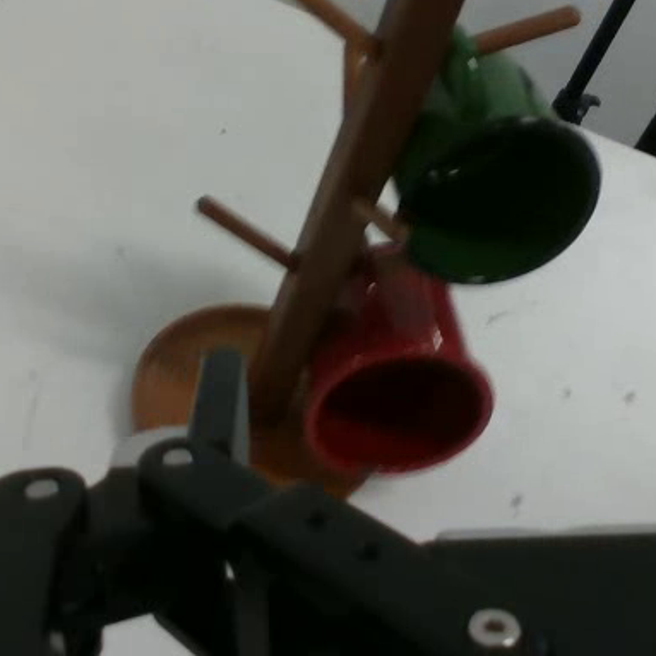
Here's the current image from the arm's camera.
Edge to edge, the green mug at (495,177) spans 8.7 cm.
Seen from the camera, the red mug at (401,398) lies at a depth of 58.1 cm.
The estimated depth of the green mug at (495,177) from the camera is 46.1 cm.
